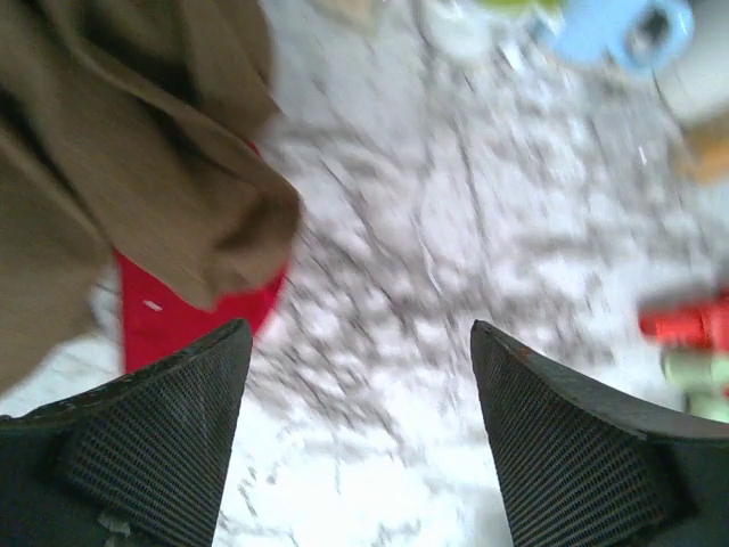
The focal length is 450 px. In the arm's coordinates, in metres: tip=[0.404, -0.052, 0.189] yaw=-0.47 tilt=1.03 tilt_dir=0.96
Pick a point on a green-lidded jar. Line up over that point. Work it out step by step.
Green-lidded jar: at (689, 369)
Going straight down, the gripper lands at: (301, 332)
Gap right in the picture ~ 0.319 m
Gap up in the picture ~ -0.032 m
Picture right, in the arm's axes = (cos(yaw), sin(yaw)) = (cos(-0.47), sin(-0.47)) = (0.892, -0.453)
Picture up, in the arm's axes = (-sin(yaw), cos(yaw)) = (0.453, 0.892)
Move = gap right * picture right + gap up * picture up = 0.319 * (0.892, -0.453) + (-0.032) * (0.453, 0.892) = (0.270, -0.173) m
Target = tip + move = (0.404, -0.052) + (0.270, -0.173) = (0.674, -0.225) m
Length of the move = sqrt(0.270**2 + (-0.173)**2) = 0.321 m
Lined up before the move (within 0.02 m)? 0.321 >= 0.02, so no
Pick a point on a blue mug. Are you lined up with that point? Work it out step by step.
Blue mug: at (596, 29)
Going straight down, the gripper lands at: (301, 332)
Gap right in the picture ~ 0.231 m
Gap up in the picture ~ 0.245 m
Picture right, in the arm's axes = (cos(yaw), sin(yaw)) = (cos(-0.47), sin(-0.47)) = (0.892, -0.453)
Picture up, in the arm's axes = (-sin(yaw), cos(yaw)) = (0.453, 0.892)
Move = gap right * picture right + gap up * picture up = 0.231 * (0.892, -0.453) + 0.245 * (0.453, 0.892) = (0.317, 0.114) m
Target = tip + move = (0.404, -0.052) + (0.317, 0.114) = (0.721, 0.062) m
Length of the move = sqrt(0.317**2 + 0.114**2) = 0.337 m
Lined up (within 0.02 m)? 0.337 >= 0.02, so no
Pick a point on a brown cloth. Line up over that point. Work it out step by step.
Brown cloth: at (134, 101)
Going straight down, the gripper lands at: (301, 332)
Gap right in the picture ~ -0.092 m
Gap up in the picture ~ 0.111 m
Picture right, in the arm's axes = (cos(yaw), sin(yaw)) = (cos(-0.47), sin(-0.47)) = (0.892, -0.453)
Picture up, in the arm's axes = (-sin(yaw), cos(yaw)) = (0.453, 0.892)
Move = gap right * picture right + gap up * picture up = -0.092 * (0.892, -0.453) + 0.111 * (0.453, 0.892) = (-0.032, 0.141) m
Target = tip + move = (0.404, -0.052) + (-0.032, 0.141) = (0.372, 0.089) m
Length of the move = sqrt((-0.032)**2 + 0.141**2) = 0.145 m
Lined up before the move (within 0.02 m)? 0.145 >= 0.02, so no
